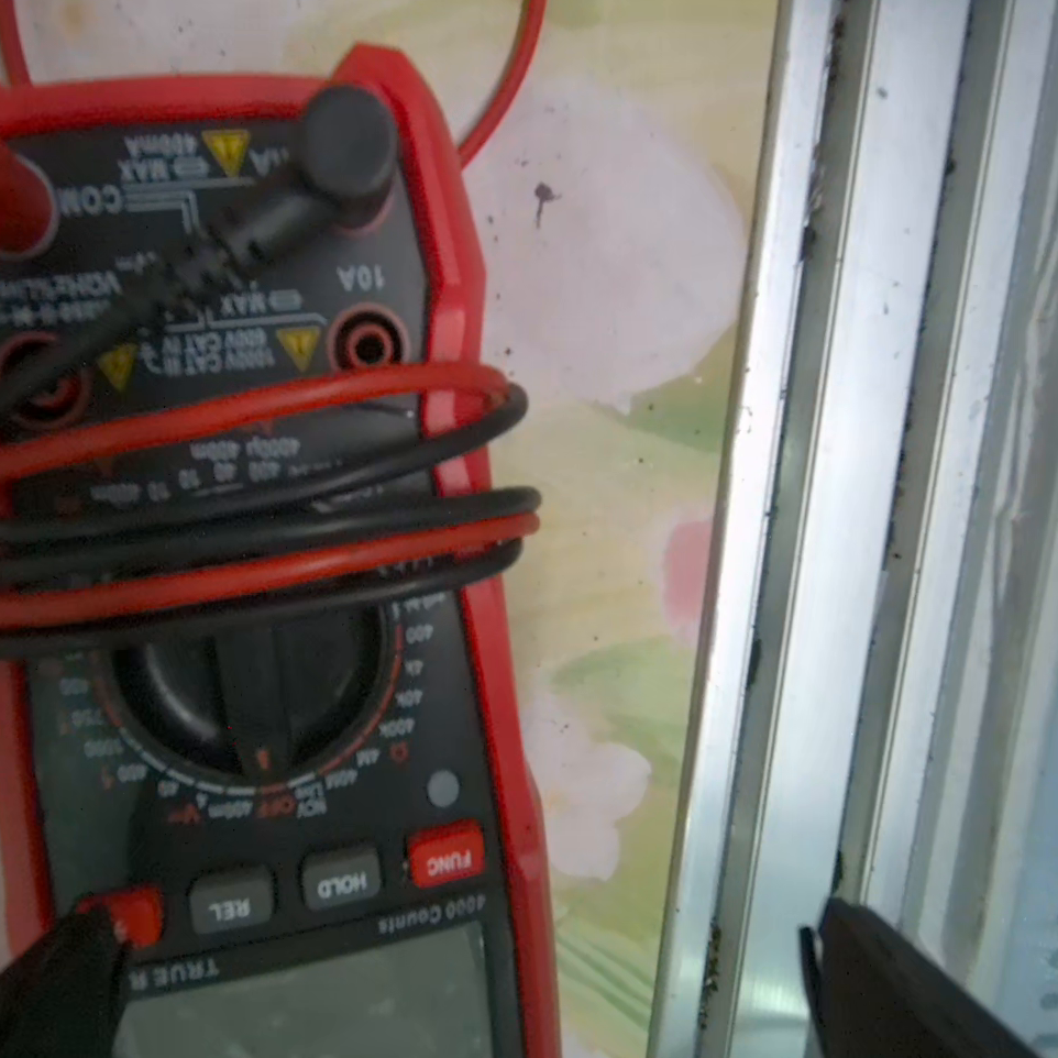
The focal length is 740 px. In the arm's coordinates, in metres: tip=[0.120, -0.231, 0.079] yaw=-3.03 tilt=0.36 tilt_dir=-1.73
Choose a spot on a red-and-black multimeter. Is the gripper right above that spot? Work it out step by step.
Red-and-black multimeter: at (264, 780)
Where the gripper would land: (457, 882)
Error right in the image ≈ -0.027 m
Error up in the image ≈ 0.017 m
Image right, in the arm's axes = (cos(yaw), sin(yaw)) = (cos(-3.03), sin(-3.03)) = (-0.994, -0.111)
Image up, in the arm's axes = (-sin(yaw), cos(yaw)) = (0.111, -0.994)
Move = error right · image right + error up · image up = -0.027 · (-0.994, -0.111) + 0.017 · (0.111, -0.994) = (0.029, -0.014) m
Target = tip + move = (0.120, -0.231) + (0.029, -0.014) = (0.149, -0.245) m
Length of the move = √(0.029² + (-0.014)²) = 0.032 m
Lined up (within 0.02 m)? 0.032 ≥ 0.02, so no
